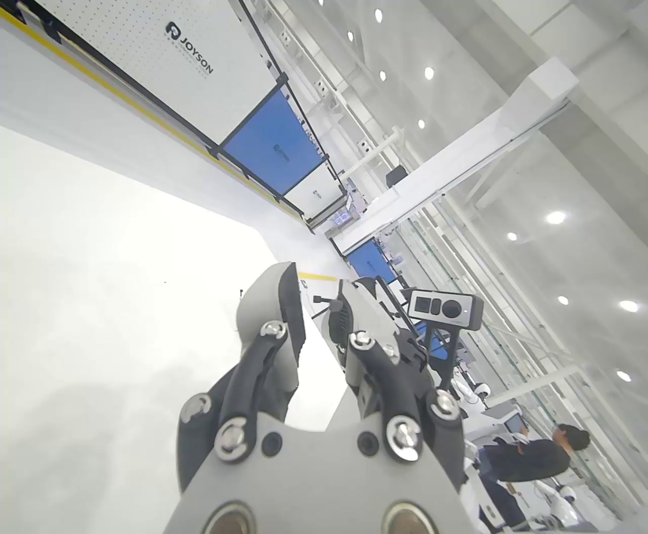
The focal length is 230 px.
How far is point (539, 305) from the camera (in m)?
3.83
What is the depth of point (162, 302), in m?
0.33
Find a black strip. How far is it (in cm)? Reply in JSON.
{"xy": [282, 78], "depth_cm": 182.1}
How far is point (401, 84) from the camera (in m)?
3.85
